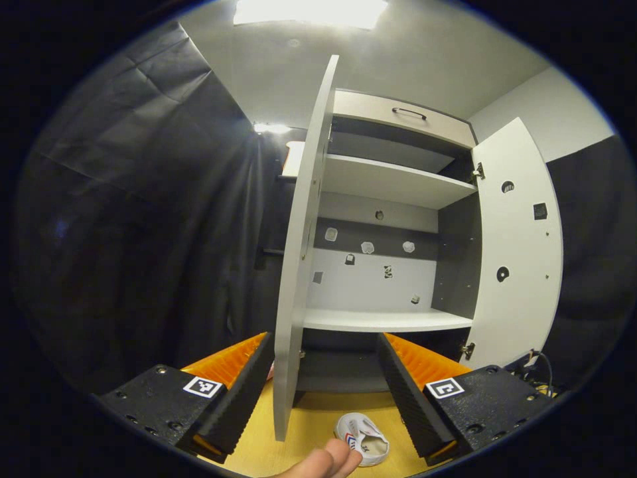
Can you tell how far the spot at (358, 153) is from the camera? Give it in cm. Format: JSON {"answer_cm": 75.4}
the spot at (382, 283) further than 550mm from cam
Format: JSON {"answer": true}
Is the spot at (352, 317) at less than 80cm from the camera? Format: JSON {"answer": true}
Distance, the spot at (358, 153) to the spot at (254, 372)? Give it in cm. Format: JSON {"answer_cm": 82.9}
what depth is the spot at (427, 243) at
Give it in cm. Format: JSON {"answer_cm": 71.7}
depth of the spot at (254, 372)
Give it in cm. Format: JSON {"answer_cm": 9.5}
